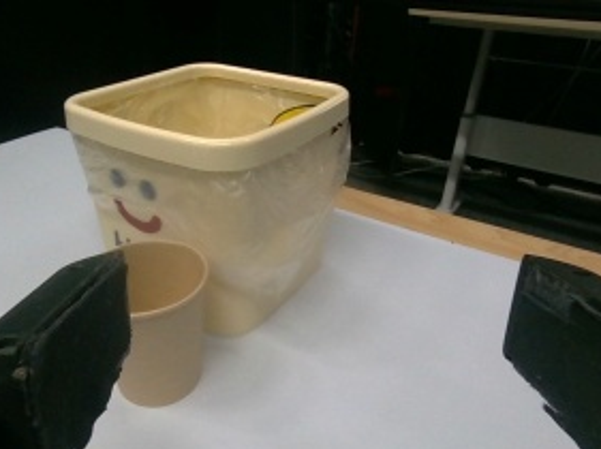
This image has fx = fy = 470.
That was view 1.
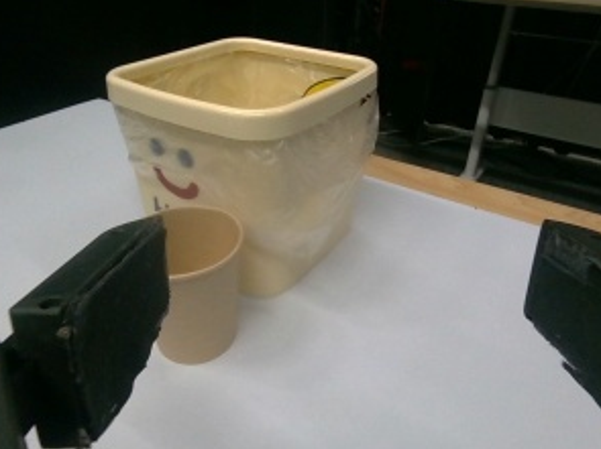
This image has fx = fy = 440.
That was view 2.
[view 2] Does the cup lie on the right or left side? left
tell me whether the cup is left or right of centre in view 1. left
